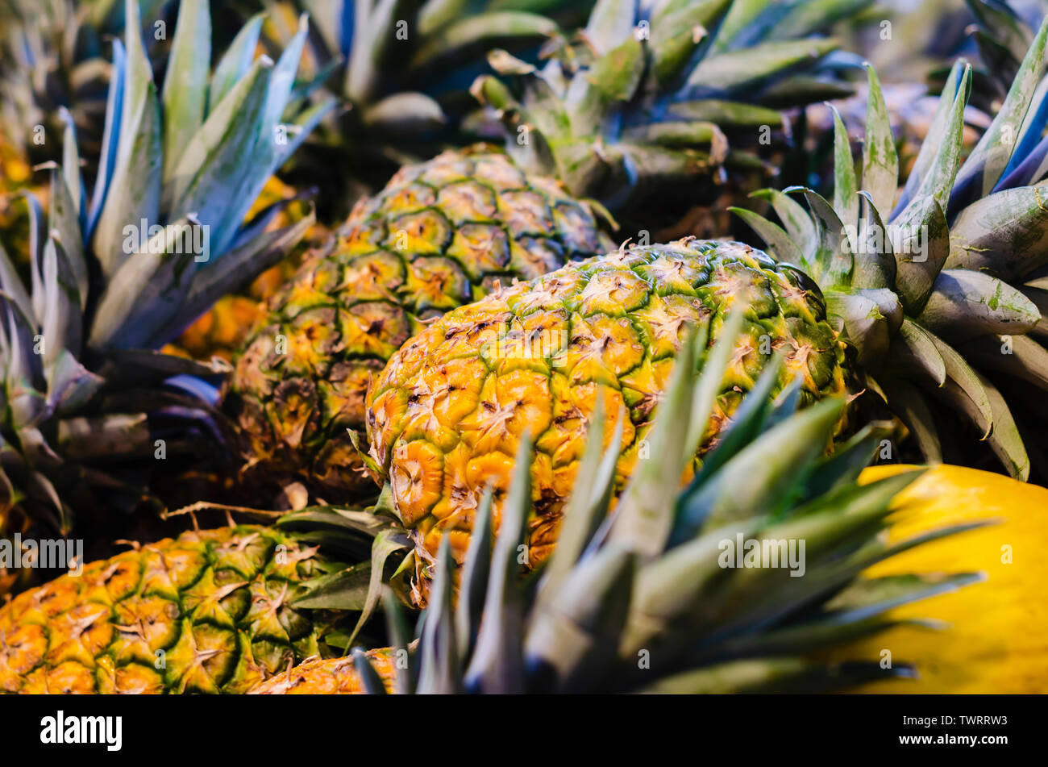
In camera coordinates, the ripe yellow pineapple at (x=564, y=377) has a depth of 28.4 cm.
